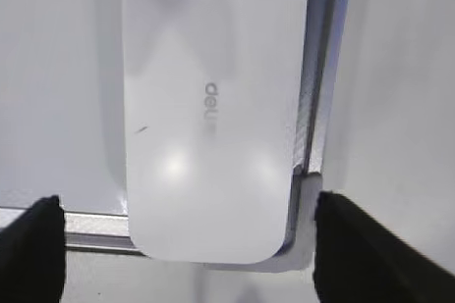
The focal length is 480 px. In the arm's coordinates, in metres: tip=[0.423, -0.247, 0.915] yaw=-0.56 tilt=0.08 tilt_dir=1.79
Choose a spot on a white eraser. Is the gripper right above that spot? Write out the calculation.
White eraser: at (208, 92)
Spot straight below the gripper: (192, 141)
Error right in the picture ≈ 0.005 m
Error up in the picture ≈ 0.018 m
Picture right, in the arm's axes = (cos(yaw), sin(yaw)) = (cos(-0.56), sin(-0.56)) = (0.847, -0.531)
Picture up, in the arm's axes = (-sin(yaw), cos(yaw)) = (0.531, 0.847)
Move = error right · picture right + error up · picture up = 0.005 · (0.847, -0.531) + 0.018 · (0.531, 0.847) = (0.014, 0.013) m
Goal = tip + move = (0.423, -0.247) + (0.014, 0.013) = (0.437, -0.234) m
Length of the move = √(0.014² + 0.013²) = 0.019 m
Lined up (within 0.02 m)? 0.019 < 0.02, so yes
